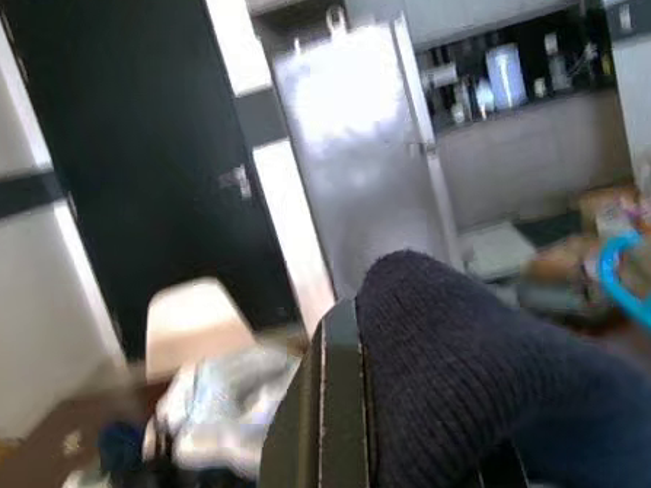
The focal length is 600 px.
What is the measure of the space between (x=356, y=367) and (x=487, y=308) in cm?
2.0

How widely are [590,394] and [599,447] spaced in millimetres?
10

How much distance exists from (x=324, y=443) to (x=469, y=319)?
0.96 inches

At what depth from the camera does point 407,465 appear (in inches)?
2.57

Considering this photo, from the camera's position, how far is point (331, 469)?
6.8 cm

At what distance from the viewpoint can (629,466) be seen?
0.258ft

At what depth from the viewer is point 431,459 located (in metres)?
0.06

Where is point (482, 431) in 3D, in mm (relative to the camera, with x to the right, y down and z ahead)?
(17, 21, 64)

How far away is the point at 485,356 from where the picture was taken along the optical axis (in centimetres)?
6.9

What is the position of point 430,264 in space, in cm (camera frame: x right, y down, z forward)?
(1.7, 0.3, 9.6)

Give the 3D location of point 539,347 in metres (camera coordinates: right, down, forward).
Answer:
(0.026, 0.013, 0.071)

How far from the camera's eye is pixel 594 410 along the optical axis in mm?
74

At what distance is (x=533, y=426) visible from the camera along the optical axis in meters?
0.07

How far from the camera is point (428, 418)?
0.07 m

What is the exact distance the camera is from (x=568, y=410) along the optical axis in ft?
0.24
